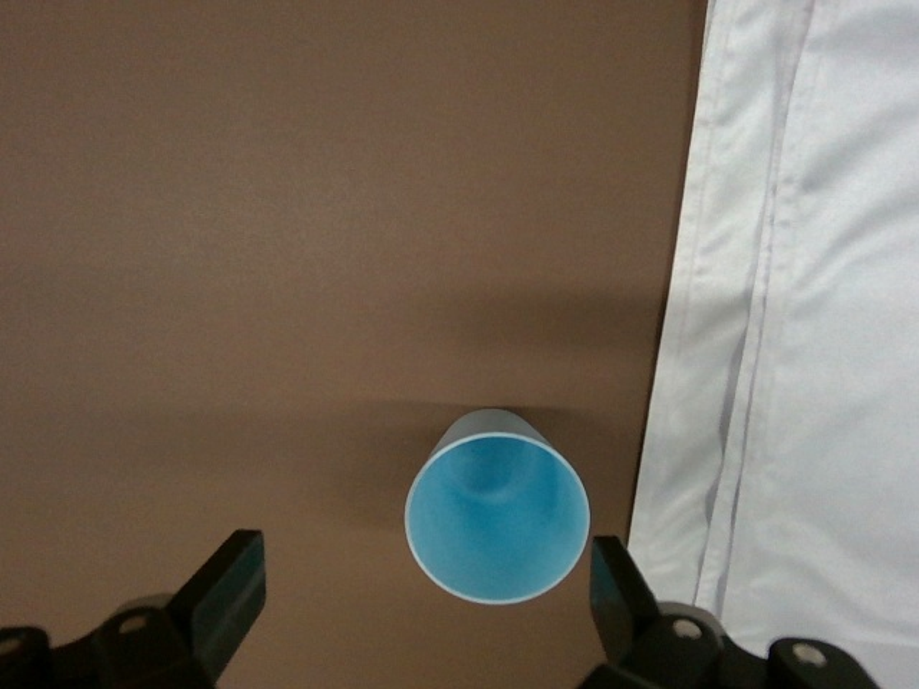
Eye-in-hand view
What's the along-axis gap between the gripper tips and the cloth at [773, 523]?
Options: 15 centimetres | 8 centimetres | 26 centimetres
15 centimetres

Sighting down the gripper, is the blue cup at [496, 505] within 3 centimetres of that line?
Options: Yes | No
No

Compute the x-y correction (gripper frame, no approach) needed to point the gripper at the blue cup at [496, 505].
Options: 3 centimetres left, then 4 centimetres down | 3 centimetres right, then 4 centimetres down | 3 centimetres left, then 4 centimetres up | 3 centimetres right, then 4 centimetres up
3 centimetres right, then 4 centimetres down

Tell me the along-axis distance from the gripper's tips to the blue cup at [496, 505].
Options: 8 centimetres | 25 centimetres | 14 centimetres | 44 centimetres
14 centimetres

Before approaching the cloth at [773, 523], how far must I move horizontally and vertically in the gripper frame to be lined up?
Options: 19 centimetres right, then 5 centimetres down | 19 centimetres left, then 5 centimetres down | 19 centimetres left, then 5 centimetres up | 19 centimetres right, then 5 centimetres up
19 centimetres right, then 5 centimetres down

